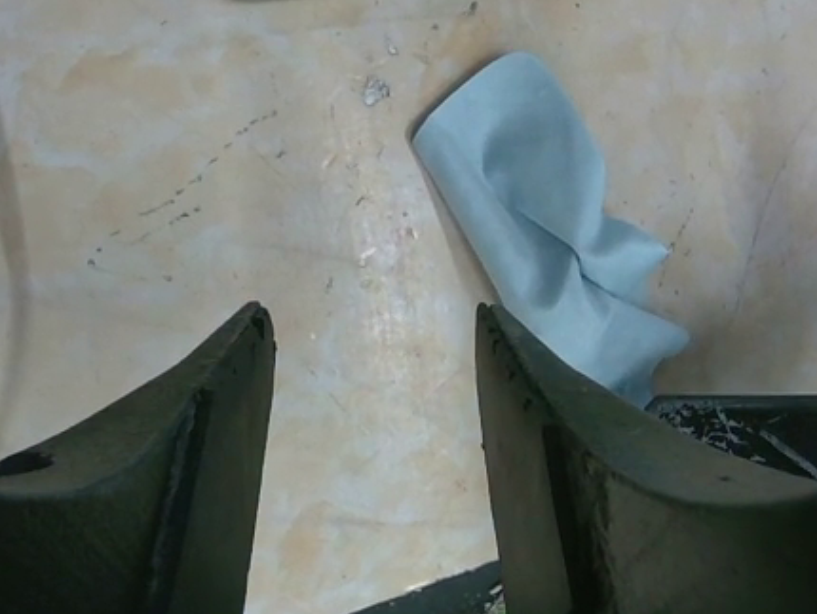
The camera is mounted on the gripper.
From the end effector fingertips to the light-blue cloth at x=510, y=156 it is 11.3 cm.
